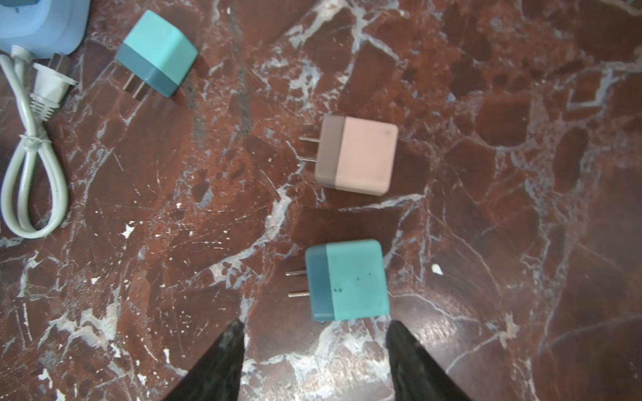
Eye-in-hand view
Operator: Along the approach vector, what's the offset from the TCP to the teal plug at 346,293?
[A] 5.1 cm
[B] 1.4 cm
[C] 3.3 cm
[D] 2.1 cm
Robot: [C] 3.3 cm
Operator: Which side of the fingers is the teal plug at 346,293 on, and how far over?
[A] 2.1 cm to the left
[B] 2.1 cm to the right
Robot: [B] 2.1 cm to the right
